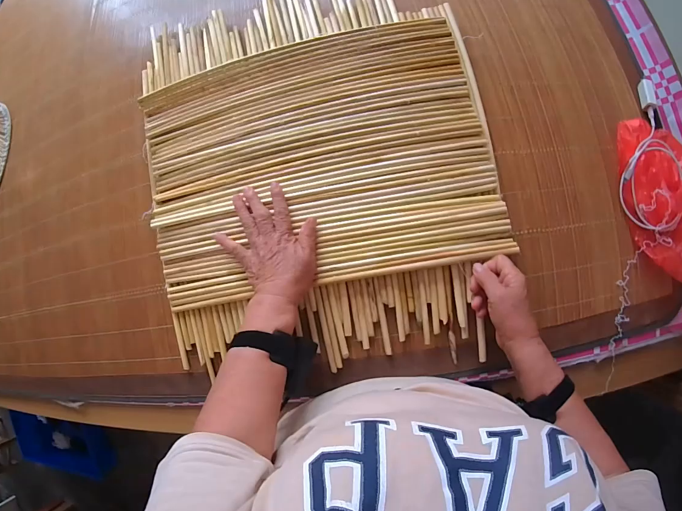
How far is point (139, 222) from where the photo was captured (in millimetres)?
533

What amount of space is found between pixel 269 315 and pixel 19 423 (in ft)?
6.174

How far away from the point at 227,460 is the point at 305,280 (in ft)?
0.769

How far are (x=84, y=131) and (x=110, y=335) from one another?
0.383m

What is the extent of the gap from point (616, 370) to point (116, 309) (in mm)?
824

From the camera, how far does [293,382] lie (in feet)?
1.427

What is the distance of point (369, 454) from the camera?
0.207 meters

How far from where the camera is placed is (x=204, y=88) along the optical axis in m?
0.503

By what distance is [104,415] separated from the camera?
0.525 meters

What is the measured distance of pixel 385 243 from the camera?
0.468 m

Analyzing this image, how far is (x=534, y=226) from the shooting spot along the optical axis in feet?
1.559

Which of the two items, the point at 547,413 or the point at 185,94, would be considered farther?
the point at 185,94

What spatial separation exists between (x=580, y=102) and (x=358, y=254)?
442 mm

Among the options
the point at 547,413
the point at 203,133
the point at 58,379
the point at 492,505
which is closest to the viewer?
the point at 492,505

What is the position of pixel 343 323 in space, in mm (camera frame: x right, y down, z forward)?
(4, 89, 484)

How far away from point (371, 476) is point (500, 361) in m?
0.352

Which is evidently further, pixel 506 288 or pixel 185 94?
pixel 185 94

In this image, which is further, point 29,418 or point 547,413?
point 29,418

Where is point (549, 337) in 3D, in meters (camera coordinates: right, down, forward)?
(0.307, 0.113, 0.474)

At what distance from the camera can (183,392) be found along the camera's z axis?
50.7 cm

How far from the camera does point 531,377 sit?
0.355 meters

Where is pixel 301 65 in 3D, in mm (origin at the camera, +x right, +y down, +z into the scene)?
(-51, -276, 489)

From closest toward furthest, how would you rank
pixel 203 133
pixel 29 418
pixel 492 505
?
pixel 492 505
pixel 203 133
pixel 29 418
